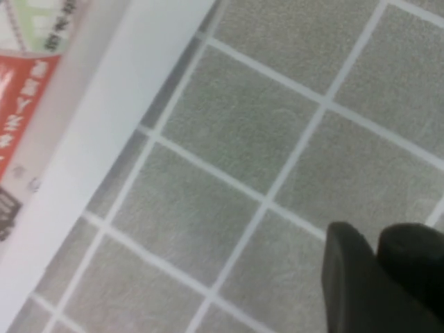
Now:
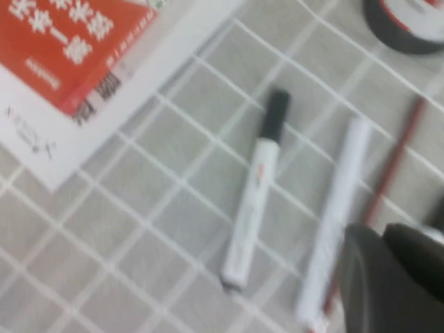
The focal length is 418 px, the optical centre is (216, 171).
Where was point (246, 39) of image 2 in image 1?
[238, 81]
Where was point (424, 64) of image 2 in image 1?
out of view
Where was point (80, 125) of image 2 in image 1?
out of view
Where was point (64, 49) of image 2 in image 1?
out of view
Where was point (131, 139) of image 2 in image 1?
[62, 304]
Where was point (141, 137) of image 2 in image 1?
[79, 298]
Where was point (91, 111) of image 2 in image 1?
out of view
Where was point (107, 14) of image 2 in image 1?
out of view
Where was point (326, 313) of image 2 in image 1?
out of view
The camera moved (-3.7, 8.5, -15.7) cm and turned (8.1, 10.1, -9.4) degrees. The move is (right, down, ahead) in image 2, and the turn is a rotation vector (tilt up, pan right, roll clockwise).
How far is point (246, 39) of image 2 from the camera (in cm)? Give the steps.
Same point in image 1: (238, 81)
Lens distortion: small
With the camera's turn undone = (238, 81) rotated by (-8.1, -10.1, 9.4) degrees = (174, 140)
Shift in y = 140 - 39 = 101 px
Pixels from centre = 140 - 171 = -31 px
Depth = (focal length × move down - pixels from centre × move ahead) / shift = (418 × 8.5 - (-31) × (-15.7)) / 101 = (3553 - 486.7) / 101 = 3066.3 / 101 = 30.4 cm
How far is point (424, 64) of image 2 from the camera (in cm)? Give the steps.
Same point in image 1: out of view, so can't triangulate
Depth ≈ 30.0 cm
